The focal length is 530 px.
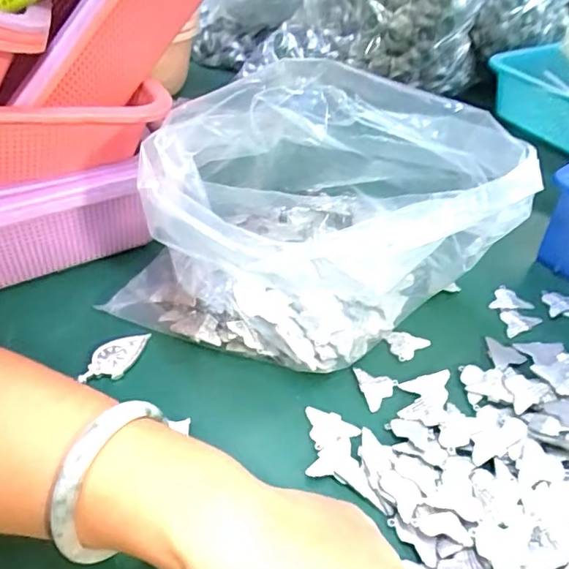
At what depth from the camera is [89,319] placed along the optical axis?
15.59 inches

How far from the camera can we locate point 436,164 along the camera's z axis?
35.3 centimetres

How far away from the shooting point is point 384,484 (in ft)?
0.986

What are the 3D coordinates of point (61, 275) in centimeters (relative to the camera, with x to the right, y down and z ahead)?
(-17.9, -0.7, 42.9)

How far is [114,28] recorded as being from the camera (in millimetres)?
356

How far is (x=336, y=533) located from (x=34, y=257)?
0.300 meters

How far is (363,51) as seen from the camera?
65.8 centimetres

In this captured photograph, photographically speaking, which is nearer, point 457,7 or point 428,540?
point 428,540

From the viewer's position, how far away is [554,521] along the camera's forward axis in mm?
280

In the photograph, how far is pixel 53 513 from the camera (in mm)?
208

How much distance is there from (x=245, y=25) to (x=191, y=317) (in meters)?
0.559

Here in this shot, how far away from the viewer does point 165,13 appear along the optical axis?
1.253ft

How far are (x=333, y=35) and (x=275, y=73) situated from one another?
0.398 m

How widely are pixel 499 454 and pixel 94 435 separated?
234 millimetres

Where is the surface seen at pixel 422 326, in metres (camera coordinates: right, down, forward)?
(0.106, 0.032, 0.410)

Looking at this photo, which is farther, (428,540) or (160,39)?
(160,39)

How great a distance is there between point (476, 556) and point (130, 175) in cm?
31.9

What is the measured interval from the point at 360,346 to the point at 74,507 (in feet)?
0.745

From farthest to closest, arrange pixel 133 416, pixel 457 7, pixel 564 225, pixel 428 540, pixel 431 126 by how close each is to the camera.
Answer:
pixel 457 7 → pixel 564 225 → pixel 431 126 → pixel 428 540 → pixel 133 416

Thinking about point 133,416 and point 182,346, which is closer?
point 133,416

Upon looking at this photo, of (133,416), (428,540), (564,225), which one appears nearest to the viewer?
(133,416)

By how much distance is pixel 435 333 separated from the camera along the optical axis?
0.406m

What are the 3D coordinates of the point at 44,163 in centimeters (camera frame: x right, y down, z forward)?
(-16.7, -8.4, 37.1)
